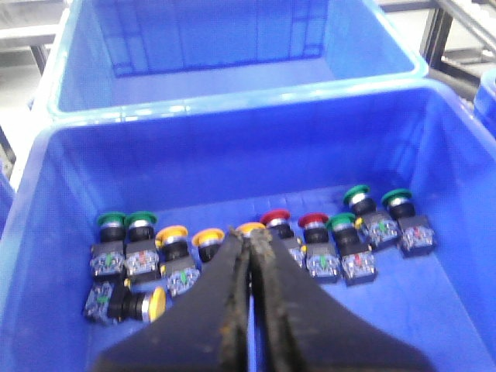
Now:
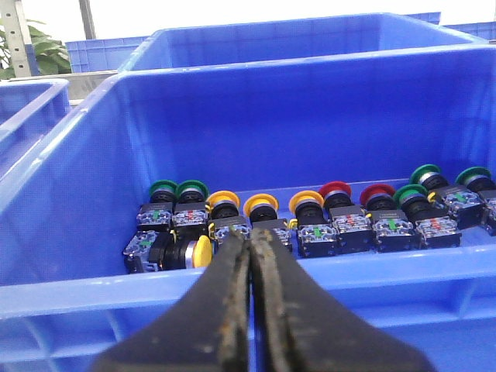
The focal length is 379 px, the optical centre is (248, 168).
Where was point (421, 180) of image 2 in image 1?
[352, 202]
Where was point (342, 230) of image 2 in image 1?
hidden
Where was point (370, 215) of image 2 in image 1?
[305, 249]
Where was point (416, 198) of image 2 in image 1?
[345, 229]
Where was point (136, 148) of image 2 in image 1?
[77, 191]
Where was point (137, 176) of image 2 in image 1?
[83, 218]
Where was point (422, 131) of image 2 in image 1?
[358, 152]
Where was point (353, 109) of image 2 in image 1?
[295, 141]
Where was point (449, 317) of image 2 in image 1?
out of view
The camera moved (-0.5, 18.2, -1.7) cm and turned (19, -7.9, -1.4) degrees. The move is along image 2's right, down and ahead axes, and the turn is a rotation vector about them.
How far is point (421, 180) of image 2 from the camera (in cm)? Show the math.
Same point in image 1: (352, 202)
Lens distortion: small
Corrected for the turn = (352, 202) rotated by (-19, 7.9, 1.4) degrees = (422, 347)
Parallax in y = 347 - 180 = 167 px
Pixels from centre = 347 - 168 = 179 px
Depth = (focal length · move down - pixels from centre · move ahead) / parallax = (379 · 18.2 - 179 · (-1.7)) / 167 = (6897.8 - (-304.3)) / 167 = 7202.1 / 167 = 43.1 cm
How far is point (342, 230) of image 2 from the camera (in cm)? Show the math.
Same point in image 1: hidden, so can't triangulate
Estimated depth ≈ 37.0 cm
